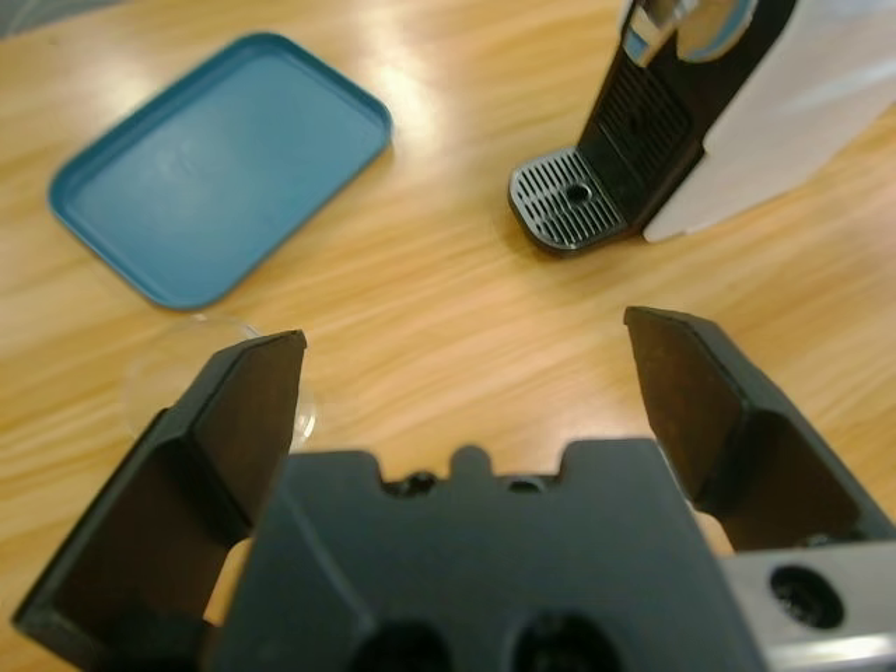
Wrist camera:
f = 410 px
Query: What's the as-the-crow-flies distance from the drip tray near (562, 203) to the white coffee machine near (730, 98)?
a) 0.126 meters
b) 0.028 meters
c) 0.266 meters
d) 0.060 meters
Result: a
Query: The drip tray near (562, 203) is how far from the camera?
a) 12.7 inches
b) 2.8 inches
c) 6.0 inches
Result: a
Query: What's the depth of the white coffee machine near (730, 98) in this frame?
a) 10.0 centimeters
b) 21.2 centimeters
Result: b
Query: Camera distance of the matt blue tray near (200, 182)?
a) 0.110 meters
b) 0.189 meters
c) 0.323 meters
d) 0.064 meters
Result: c
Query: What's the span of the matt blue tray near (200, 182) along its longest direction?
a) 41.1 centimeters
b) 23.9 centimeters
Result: b
